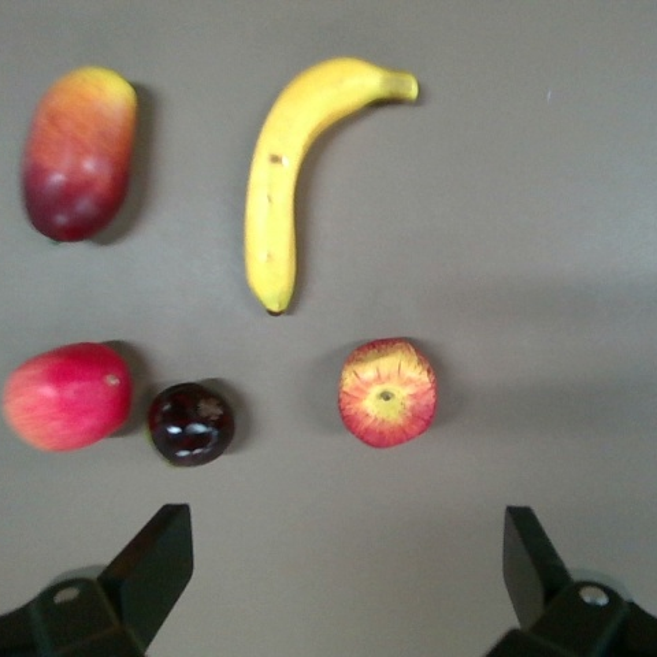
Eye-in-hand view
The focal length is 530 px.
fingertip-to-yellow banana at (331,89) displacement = Left: 1 inch, up: 8 inches and forward: 8 inches.
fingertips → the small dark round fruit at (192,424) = 9 inches.
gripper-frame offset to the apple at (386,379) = Right: 1 inch, up: 1 inch and forward: 7 inches.
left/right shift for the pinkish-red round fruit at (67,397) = Left: 8 inches.
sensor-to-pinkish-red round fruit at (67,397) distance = 14 inches.
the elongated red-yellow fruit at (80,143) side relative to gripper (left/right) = Left.
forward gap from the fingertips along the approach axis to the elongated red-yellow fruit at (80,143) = 8 inches.
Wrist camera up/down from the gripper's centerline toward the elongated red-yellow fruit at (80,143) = Up.
